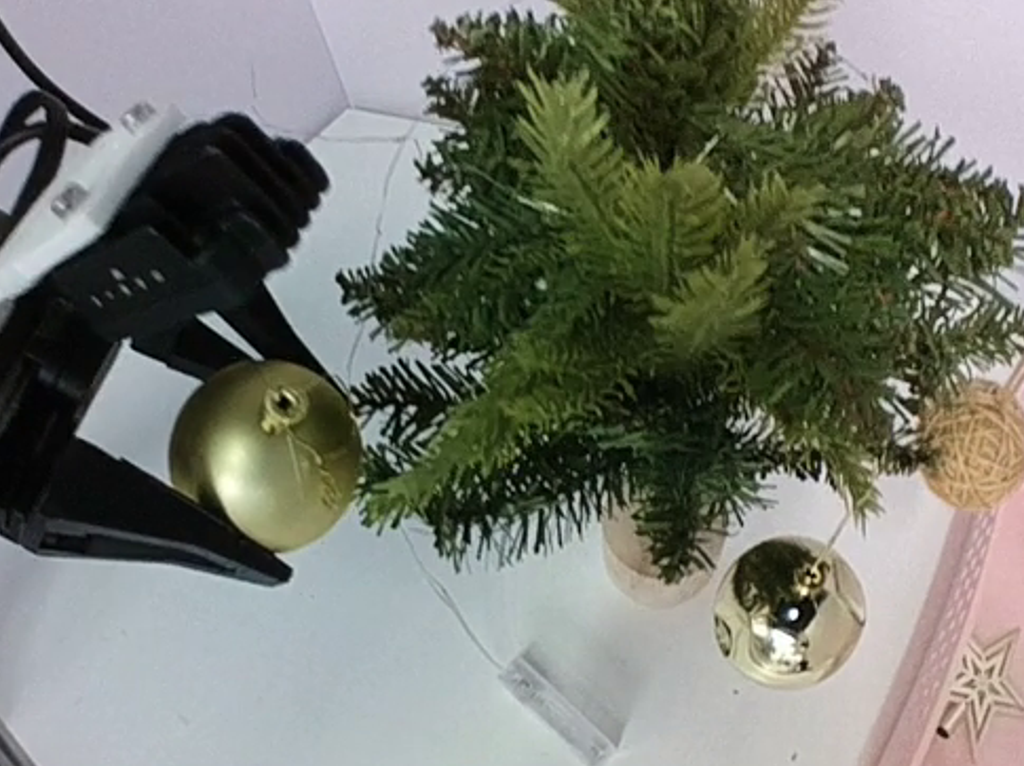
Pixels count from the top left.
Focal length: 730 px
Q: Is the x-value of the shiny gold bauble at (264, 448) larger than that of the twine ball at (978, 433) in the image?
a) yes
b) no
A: b
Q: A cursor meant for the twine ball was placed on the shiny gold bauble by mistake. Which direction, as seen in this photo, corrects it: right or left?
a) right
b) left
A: a
